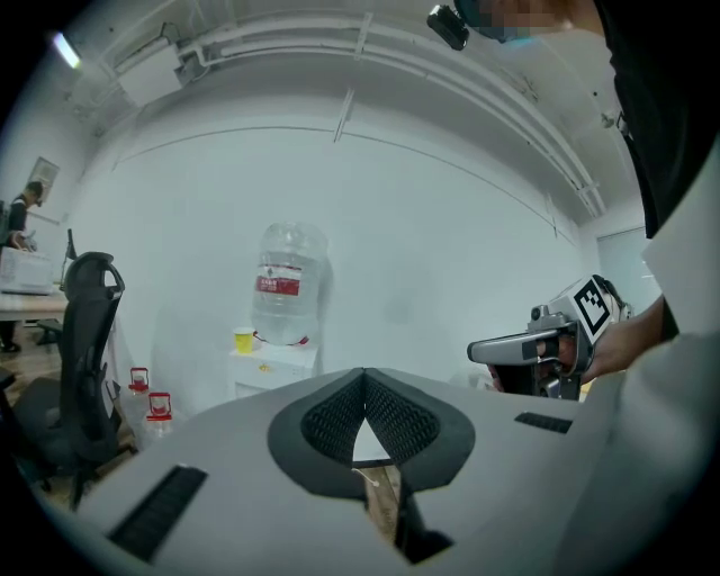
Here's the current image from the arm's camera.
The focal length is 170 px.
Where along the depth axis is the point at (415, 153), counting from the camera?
97.6 cm
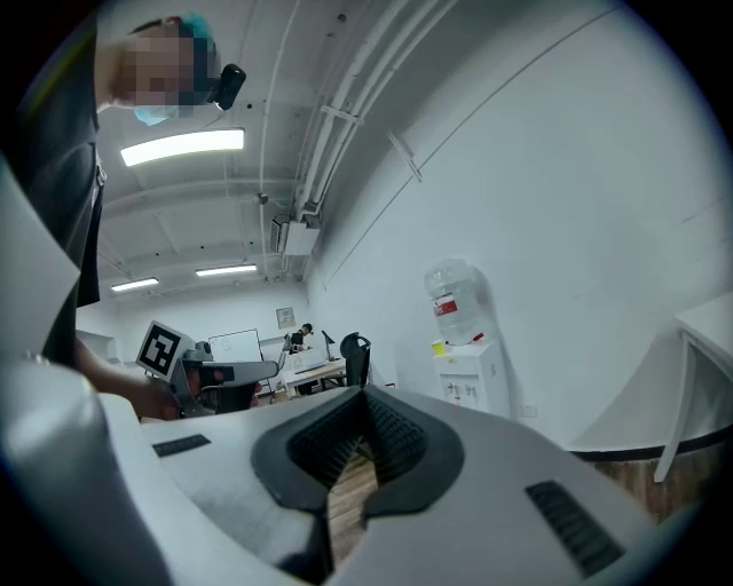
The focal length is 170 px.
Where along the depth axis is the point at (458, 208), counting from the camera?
95.2 cm
